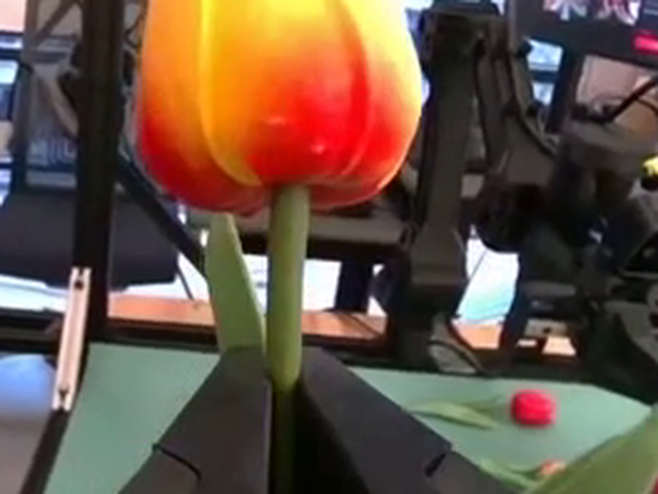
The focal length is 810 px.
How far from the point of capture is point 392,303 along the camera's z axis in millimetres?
919

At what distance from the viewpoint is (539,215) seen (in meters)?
0.642

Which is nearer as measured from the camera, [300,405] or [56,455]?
[300,405]

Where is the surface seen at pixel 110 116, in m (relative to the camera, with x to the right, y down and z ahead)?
(-0.221, -0.133, 0.796)

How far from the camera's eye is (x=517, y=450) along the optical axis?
0.835 meters

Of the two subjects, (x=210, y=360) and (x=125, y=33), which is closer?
(x=125, y=33)

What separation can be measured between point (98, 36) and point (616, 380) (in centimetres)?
55.0

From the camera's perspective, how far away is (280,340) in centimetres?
9.9

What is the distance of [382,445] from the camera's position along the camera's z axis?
7.7 centimetres

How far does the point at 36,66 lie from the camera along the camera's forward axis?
2222 millimetres

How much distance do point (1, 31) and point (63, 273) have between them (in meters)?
1.740

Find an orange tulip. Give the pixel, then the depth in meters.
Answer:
(275, 16), 0.090 meters

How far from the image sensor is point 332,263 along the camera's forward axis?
126.4cm

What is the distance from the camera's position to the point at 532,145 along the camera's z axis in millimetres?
696

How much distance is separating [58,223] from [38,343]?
1353 millimetres

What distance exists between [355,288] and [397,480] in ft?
3.955

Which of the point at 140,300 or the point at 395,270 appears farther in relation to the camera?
the point at 140,300

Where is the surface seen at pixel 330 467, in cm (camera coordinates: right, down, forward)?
(0.0, 2.2, 8.1)
